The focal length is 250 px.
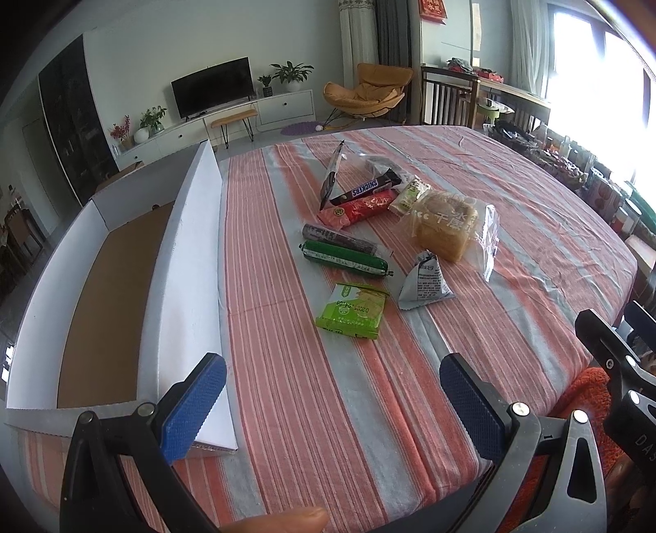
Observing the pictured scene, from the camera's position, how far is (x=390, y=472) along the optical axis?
140 mm

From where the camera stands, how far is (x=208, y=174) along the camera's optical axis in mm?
335

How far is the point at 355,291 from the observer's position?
0.236 metres

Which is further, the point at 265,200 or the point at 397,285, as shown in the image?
the point at 265,200

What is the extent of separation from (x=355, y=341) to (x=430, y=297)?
8.2cm

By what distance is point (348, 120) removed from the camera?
6.788 ft

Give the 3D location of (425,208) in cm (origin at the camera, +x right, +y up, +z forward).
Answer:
(10.4, 8.0, 25.6)

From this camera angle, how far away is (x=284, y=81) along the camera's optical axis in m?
2.000

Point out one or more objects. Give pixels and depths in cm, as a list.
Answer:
- white box (192, 262): 20.1 cm
- striped desk (512, 213): 31.8 cm

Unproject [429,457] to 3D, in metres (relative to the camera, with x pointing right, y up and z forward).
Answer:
(0.072, -0.128, 0.142)

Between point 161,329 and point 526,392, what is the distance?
282 millimetres

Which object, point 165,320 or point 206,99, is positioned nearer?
point 165,320

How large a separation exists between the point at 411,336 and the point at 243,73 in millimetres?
2899

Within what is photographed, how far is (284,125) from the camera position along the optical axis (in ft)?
7.540

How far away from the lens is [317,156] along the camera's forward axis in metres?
0.472

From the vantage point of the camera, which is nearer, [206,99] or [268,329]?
[268,329]

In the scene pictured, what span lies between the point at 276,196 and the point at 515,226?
37.2cm

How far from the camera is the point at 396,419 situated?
16.5cm
